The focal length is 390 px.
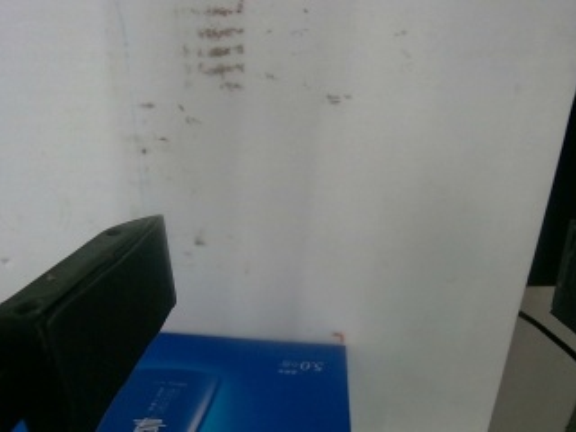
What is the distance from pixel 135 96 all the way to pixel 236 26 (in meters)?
0.08

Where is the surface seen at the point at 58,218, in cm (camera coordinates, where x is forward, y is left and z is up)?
(30.7, 17.0, -0.2)

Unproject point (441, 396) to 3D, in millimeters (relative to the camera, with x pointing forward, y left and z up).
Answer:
(334, -137, -161)

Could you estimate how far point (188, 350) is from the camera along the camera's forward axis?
0.32 meters

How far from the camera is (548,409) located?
118.3 centimetres

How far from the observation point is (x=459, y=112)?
0.26 m

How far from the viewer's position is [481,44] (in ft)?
0.79

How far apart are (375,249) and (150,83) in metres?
0.20

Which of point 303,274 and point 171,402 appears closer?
point 171,402

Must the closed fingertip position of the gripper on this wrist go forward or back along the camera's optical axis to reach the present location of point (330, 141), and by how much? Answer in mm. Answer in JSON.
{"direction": "forward", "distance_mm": 158}

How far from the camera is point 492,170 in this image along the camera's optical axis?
0.874 feet

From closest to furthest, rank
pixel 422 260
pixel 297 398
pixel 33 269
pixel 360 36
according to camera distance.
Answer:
1. pixel 360 36
2. pixel 297 398
3. pixel 422 260
4. pixel 33 269

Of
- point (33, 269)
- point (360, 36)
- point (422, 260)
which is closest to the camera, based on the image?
point (360, 36)

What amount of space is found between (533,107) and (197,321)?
0.982 ft

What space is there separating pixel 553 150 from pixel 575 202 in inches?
6.95

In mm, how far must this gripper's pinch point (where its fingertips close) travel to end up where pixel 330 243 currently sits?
184

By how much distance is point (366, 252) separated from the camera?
0.968 ft

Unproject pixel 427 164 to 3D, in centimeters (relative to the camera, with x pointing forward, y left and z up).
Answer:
(26.9, -9.9, 3.6)

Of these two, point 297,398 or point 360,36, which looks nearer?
point 360,36

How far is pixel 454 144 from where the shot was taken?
0.26 m

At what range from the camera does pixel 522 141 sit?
0.846 ft

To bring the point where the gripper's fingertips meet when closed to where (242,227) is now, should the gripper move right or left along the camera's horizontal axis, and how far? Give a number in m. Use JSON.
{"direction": "left", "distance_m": 0.054}

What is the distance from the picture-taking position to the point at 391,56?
0.25 meters

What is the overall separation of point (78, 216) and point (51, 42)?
0.12 meters

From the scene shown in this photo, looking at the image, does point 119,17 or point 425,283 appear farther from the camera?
point 425,283

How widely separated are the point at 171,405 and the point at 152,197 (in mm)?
144

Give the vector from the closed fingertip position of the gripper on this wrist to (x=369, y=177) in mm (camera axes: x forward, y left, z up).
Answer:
(164, -39, 35)
